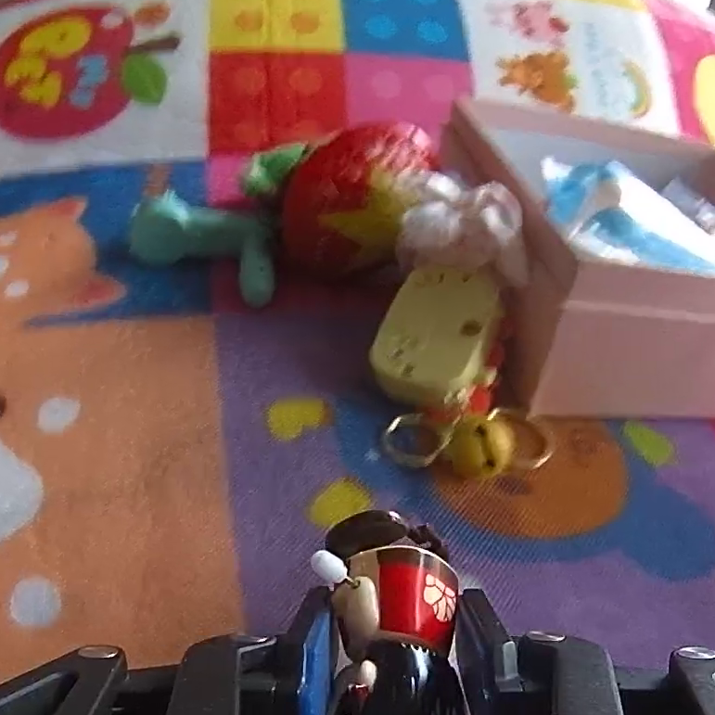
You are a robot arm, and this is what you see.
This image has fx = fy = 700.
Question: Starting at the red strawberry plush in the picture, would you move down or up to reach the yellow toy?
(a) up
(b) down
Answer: b

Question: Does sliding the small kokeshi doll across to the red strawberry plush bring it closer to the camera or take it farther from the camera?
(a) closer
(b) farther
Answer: b

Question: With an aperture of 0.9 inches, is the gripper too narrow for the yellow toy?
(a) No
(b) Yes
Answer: b

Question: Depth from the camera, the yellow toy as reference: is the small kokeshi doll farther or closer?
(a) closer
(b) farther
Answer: a

